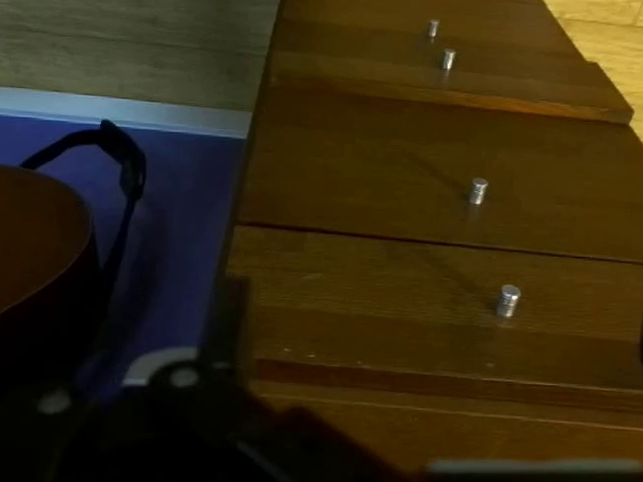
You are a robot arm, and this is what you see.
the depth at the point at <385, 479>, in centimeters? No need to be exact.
Approximately 9cm.

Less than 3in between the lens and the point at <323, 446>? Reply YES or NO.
NO.

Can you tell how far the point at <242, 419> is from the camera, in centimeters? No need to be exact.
I'd say 10cm.

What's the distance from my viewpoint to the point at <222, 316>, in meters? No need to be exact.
The camera is 0.14m from the point at <222, 316>.

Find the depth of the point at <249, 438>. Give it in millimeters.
Somewhere near 95mm.

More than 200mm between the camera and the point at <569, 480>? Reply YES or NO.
NO.

